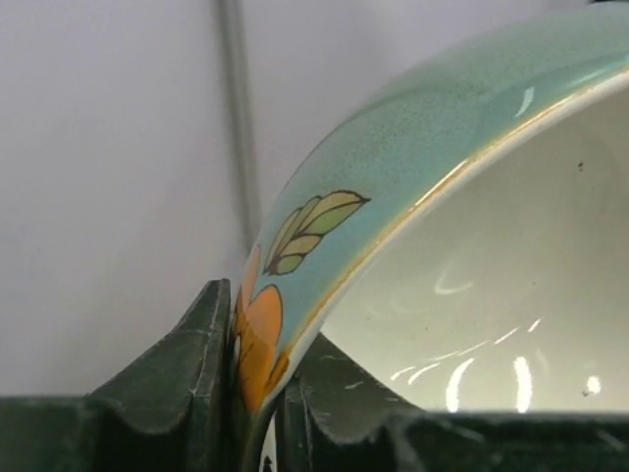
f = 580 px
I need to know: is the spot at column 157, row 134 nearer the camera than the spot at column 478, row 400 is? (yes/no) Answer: no
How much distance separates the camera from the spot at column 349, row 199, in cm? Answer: 9.3 centimeters
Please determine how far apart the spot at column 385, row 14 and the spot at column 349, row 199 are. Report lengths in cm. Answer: 67.4 centimeters
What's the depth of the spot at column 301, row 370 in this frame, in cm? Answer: 9.0 centimeters
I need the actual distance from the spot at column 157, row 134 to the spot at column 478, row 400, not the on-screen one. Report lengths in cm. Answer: 50.6 centimeters
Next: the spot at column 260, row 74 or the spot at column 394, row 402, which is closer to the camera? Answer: the spot at column 394, row 402
